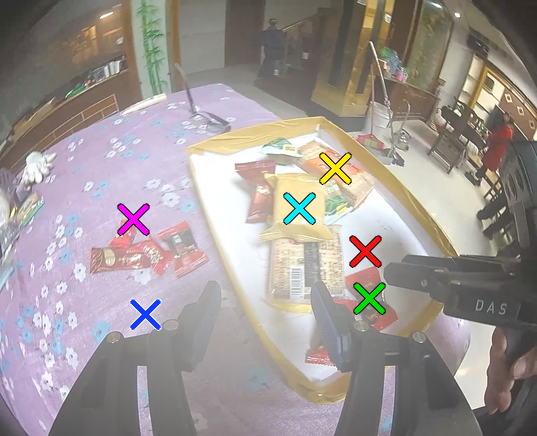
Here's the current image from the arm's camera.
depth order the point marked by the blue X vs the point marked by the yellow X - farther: the point marked by the yellow X
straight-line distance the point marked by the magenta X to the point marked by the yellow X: 27.5 centimeters
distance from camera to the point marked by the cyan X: 18.0 centimeters
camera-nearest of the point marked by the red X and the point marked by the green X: the point marked by the green X
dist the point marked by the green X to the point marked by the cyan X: 10.8 centimeters
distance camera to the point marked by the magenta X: 22.6 centimeters
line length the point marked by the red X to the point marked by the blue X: 24.2 centimeters
